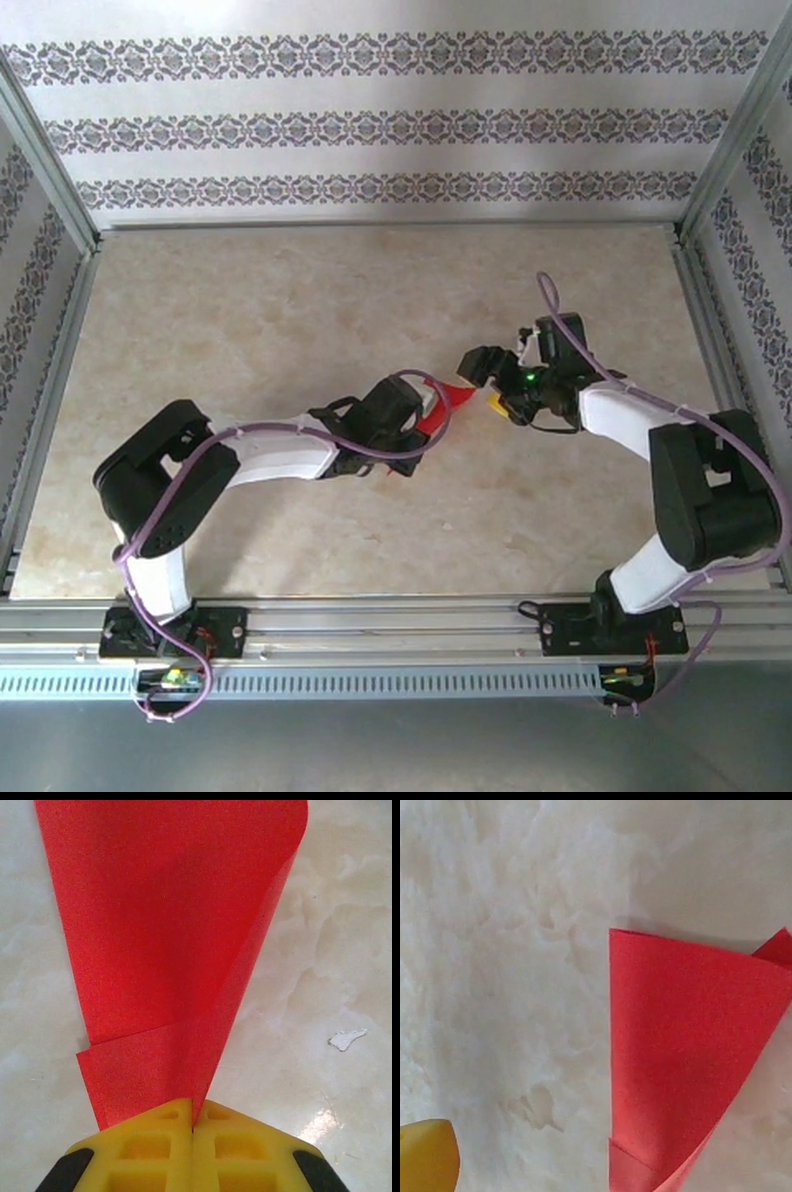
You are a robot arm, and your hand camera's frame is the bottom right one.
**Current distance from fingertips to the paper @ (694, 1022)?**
75 mm

